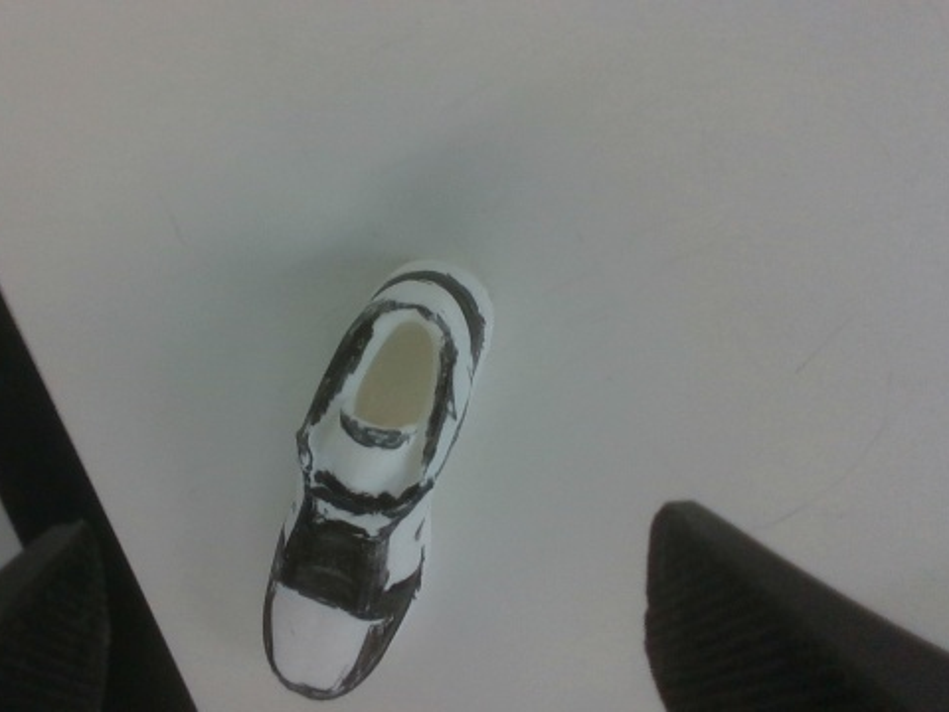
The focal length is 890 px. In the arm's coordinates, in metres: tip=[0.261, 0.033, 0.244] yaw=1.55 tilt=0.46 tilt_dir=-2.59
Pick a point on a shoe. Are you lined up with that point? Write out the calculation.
Shoe: at (372, 475)
Going straight down, the gripper lands at: (523, 429)
Offset right in the picture ≈ -0.039 m
Offset up in the picture ≈ -0.007 m
Picture right, in the arm's axes = (cos(yaw), sin(yaw)) = (cos(1.55), sin(1.55)) = (0.021, 1.000)
Picture up, in the arm's axes = (-sin(yaw), cos(yaw)) = (-1.000, 0.021)
Move = offset right × picture right + offset up × picture up = -0.039 × (0.021, 1.000) + (-0.007) × (-1.000, 0.021) = (0.006, -0.039) m
Target = tip + move = (0.261, 0.033) + (0.006, -0.039) = (0.267, -0.006) m
Distance to move = √(0.006² + (-0.039)²) = 0.039 m
Lined up (within 0.02 m)? 0.039 ≥ 0.02, so no
